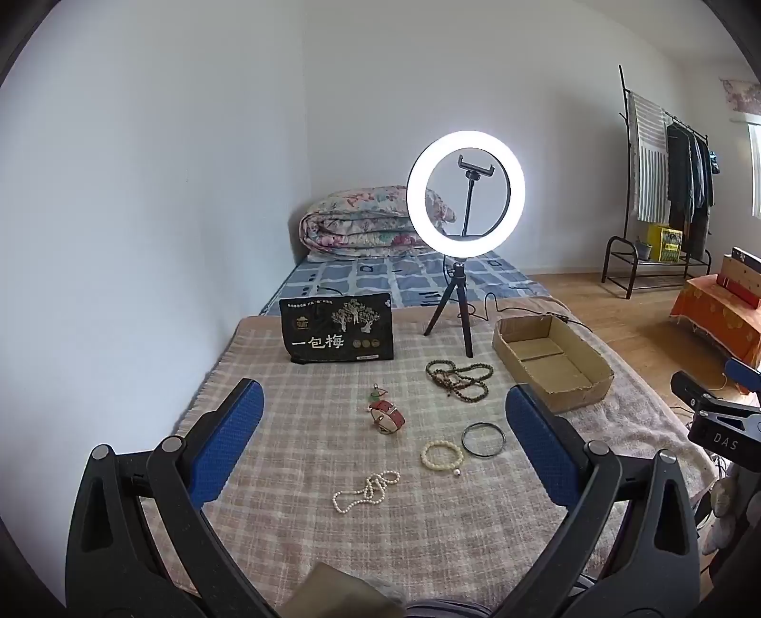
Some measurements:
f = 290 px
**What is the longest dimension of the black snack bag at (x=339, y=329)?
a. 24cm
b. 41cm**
a.

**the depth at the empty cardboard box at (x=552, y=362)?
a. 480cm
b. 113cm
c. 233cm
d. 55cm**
d.

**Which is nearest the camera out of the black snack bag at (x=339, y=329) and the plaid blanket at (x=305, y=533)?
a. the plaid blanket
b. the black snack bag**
a.

